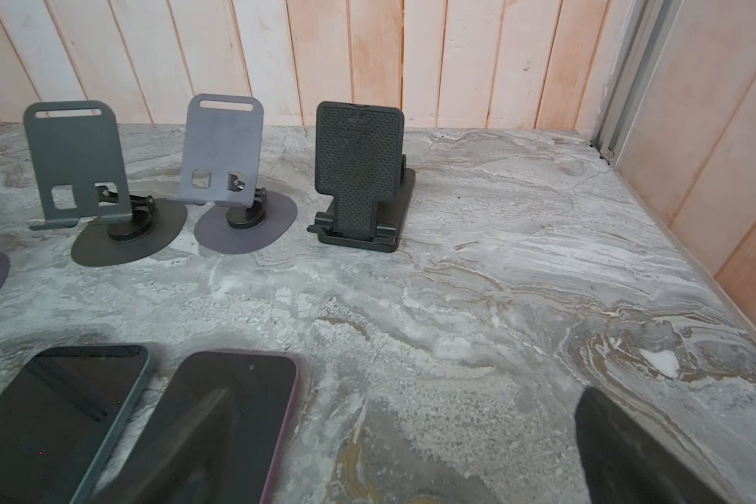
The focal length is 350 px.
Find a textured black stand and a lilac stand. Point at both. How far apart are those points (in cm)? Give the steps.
Textured black stand: pixel (360, 158), depth ≈ 27.7 cm
Lilac stand: pixel (223, 147), depth ≈ 27.4 cm
Difference across the image ≈ 10.6 cm
Depth difference = 27.7 - 27.4 = 0.3 cm
Straight-line distance = √(difference across the image² + depth difference²) = √(10.6² + 0.3²) = 10.6 cm
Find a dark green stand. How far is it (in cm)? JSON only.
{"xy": [75, 158], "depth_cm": 25.5}
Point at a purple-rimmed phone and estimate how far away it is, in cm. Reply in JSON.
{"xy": [249, 390], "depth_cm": 19.9}
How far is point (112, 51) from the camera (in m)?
0.448
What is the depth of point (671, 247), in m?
0.307
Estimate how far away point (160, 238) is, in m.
0.304
